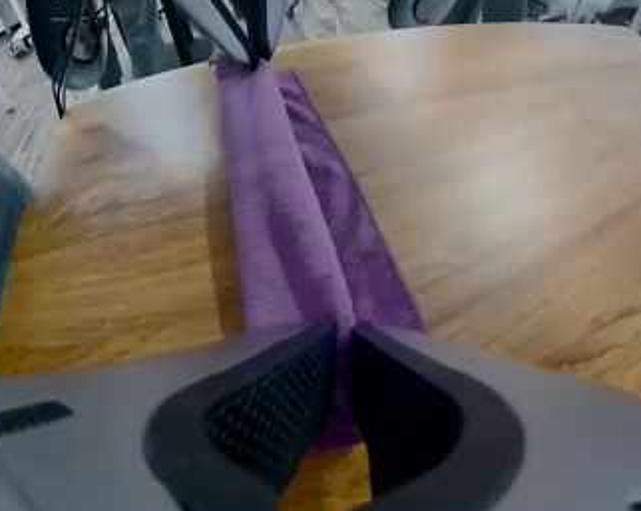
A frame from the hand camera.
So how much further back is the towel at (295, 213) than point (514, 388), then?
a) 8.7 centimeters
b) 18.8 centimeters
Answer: a
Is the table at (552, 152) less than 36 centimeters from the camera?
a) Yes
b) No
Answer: a
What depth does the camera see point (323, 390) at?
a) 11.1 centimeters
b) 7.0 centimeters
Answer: a
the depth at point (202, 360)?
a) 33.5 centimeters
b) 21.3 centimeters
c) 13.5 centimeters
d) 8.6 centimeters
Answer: d
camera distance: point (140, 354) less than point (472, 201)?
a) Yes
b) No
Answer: a
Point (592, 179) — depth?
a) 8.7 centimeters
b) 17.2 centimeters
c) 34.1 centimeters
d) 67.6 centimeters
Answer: b
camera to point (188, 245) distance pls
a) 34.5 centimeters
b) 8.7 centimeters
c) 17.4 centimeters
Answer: c
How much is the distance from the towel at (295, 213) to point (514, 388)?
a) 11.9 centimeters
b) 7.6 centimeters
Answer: a
